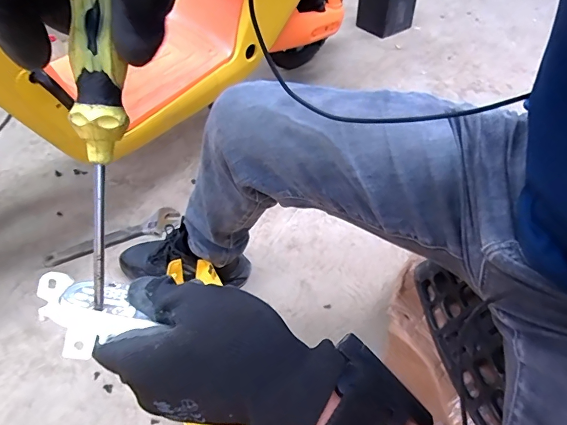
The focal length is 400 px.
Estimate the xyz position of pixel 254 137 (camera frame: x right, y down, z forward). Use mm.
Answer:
(-32, -83, 447)

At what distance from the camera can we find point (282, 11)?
1.050 meters

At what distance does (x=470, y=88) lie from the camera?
1319mm

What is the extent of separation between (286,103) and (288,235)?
53.6 centimetres

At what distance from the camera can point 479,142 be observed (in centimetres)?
41.1

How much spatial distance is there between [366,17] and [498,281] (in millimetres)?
1474

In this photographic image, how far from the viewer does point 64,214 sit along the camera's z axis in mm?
1014

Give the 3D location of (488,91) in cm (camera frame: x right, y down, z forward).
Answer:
(67.6, -39.6, 129.7)

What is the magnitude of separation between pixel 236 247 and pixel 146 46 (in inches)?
22.50

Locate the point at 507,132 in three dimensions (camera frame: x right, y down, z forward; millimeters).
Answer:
(230, -82, 403)

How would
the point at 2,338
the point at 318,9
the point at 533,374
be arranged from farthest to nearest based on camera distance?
1. the point at 318,9
2. the point at 2,338
3. the point at 533,374

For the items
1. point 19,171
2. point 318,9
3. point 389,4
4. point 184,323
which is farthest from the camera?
point 389,4

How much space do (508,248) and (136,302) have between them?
315mm

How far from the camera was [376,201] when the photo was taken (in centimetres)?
45.0

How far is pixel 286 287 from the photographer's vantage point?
32.93 inches

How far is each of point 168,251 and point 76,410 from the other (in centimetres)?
30.7

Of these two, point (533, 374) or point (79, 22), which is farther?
point (533, 374)

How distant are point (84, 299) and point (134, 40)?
15.4 cm

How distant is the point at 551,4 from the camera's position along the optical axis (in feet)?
5.487

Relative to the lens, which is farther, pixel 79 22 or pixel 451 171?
pixel 451 171

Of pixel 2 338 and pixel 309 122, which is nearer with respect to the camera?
pixel 309 122

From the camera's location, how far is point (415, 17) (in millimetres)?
1712

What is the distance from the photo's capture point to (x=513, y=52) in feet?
4.738
